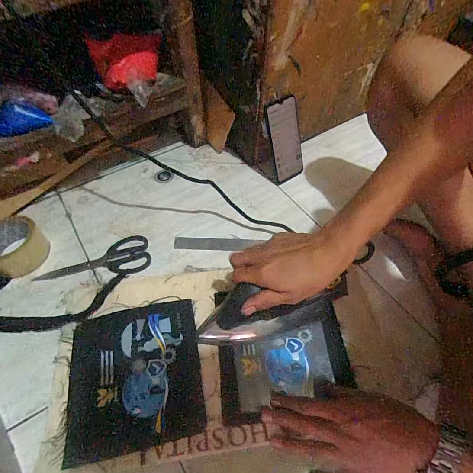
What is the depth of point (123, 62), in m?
0.509
